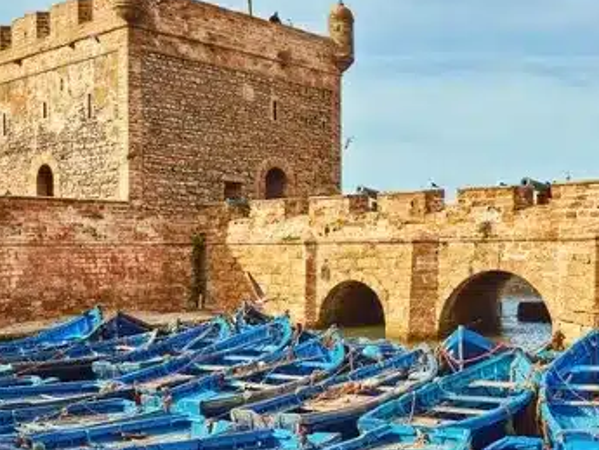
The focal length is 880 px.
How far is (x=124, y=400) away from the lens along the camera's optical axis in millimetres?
11518

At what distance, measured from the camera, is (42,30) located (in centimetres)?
2859

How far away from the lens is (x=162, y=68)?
2650cm

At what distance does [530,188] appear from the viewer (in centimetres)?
2076

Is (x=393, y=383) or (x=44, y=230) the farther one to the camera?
(x=44, y=230)

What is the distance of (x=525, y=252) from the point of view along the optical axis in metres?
20.4

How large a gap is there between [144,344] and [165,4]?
12.9 m

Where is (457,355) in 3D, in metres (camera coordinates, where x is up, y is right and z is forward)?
(-2.29, 2.78, 15.19)

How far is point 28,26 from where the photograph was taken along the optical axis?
94.9 ft

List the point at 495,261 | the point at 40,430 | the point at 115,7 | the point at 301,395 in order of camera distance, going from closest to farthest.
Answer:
the point at 40,430 → the point at 301,395 → the point at 495,261 → the point at 115,7

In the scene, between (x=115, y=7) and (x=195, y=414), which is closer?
(x=195, y=414)

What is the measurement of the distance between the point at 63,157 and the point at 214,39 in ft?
19.3

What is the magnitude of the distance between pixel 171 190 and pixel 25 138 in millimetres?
5782

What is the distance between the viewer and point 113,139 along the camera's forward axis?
2627 cm

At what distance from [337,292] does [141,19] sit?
31.0 feet

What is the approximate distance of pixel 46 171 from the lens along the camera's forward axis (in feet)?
95.0

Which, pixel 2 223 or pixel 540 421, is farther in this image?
pixel 2 223

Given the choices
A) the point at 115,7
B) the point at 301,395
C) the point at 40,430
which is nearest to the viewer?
the point at 40,430

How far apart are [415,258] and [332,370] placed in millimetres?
9262

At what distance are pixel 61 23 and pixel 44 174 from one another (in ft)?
15.5

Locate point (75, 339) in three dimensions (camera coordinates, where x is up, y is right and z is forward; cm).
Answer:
(-227, -435, 1762)

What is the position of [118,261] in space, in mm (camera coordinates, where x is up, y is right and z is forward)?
(-1074, -5057, 25530)

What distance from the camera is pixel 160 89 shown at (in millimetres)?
26444
